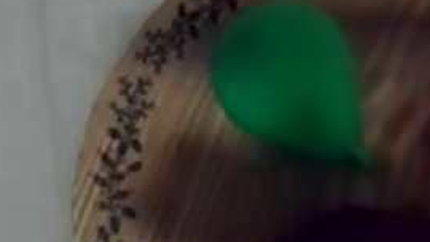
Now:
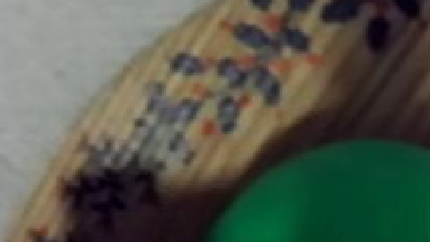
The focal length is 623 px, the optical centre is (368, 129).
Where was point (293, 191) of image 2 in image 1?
[247, 11]
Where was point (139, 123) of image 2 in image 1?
[171, 22]
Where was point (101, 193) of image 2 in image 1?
[152, 56]
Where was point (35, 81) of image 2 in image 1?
[114, 15]
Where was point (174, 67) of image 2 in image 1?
out of view
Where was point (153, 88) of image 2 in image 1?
[178, 6]
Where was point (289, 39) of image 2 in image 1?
out of view
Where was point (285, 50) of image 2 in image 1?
out of view
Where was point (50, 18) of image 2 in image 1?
out of view
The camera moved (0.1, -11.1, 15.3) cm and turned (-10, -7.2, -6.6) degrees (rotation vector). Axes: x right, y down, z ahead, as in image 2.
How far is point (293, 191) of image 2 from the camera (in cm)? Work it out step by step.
Same point in image 1: (247, 11)
Lens distortion: small
Corrected for the turn = (247, 11) rotated by (10, 7.2, 6.6) degrees = (344, -113)
Parallax in y = -113 − 191 = -304 px
Pixels from centre = -113 − 129 = -242 px
Depth = (focal length × move down − pixels from centre × move ahead) ÷ parallax = (623 × (-11.1) − (-242) × 15.3) ÷ (-304) = (-6915.3 − (-3702.6)) ÷ (-304) = -3212.7 ÷ (-304) = 10.6 cm
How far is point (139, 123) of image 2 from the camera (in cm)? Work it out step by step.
Same point in image 1: (171, 22)
Lens distortion: too large to triangulate
Estimated depth ≈ 13.3 cm
